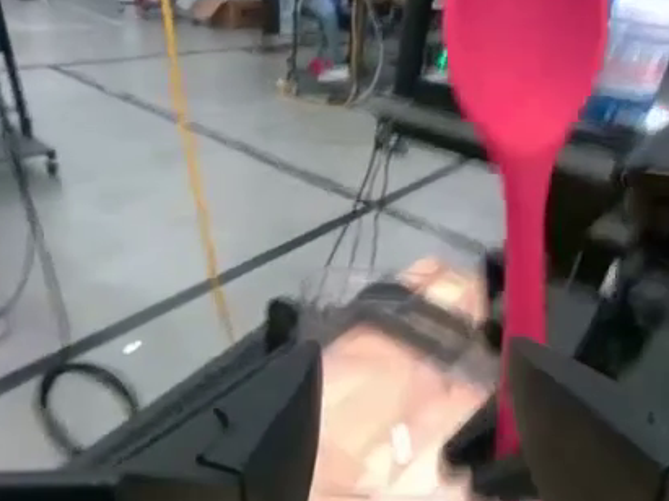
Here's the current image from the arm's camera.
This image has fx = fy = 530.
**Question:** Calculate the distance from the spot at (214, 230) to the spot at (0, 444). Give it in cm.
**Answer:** Roughly 130.3 cm

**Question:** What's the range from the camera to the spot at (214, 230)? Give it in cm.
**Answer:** Roughly 252.7 cm

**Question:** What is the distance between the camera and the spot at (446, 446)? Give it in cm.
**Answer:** Roughly 15.5 cm

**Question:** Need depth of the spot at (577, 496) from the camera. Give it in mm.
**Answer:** Roughly 75 mm

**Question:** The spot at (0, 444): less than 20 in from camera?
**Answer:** No

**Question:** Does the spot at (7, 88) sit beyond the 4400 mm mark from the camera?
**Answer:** No

